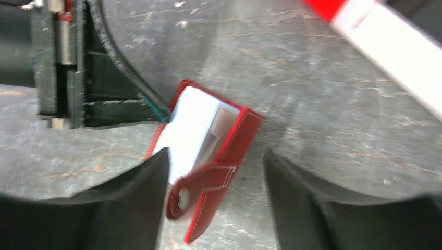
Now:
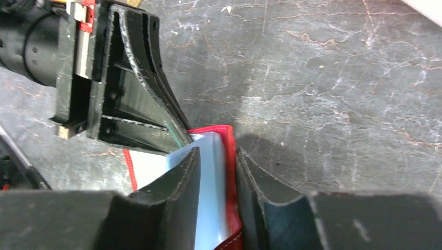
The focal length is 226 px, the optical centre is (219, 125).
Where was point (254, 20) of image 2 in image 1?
[208, 37]
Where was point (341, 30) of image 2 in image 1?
[288, 51]
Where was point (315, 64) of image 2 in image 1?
[267, 83]
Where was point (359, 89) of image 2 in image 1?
[306, 106]
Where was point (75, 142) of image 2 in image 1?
[31, 164]
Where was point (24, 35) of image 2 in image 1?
out of view
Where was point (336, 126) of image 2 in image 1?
[288, 141]
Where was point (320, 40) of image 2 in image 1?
[270, 59]
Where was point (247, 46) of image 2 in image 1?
[204, 63]
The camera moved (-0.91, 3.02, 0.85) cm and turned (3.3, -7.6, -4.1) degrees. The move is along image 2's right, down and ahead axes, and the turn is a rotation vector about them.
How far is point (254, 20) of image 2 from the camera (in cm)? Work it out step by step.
Same point in image 1: (208, 37)
Lens distortion: small
Corrected for the turn = (208, 37) rotated by (-3.3, 7.6, 4.1) degrees = (244, 52)
Disparity in y = 52 − 20 = 32 px
Pixels from centre = 52 − 125 = -73 px
Depth = (focal length × move down − pixels from centre × move ahead) / disparity = (226 × 3.02 − (-73) × 0.85) / 32 = (682.52 − (-62.05)) / 32 = 744.57 / 32 = 23.3 cm
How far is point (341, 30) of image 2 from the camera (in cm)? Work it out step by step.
Same point in image 1: (288, 51)
Lens distortion: small
Corrected for the turn = (288, 51) rotated by (-3.3, 7.6, 4.1) degrees = (326, 68)
Disparity in y = 68 − 30 = 38 px
Pixels from centre = 68 − 125 = -57 px
Depth = (focal length × move down − pixels from centre × move ahead) / disparity = (226 × 3.02 − (-57) × 0.85) / 38 = (682.52 − (-48.45)) / 38 = 730.97 / 38 = 19.2 cm
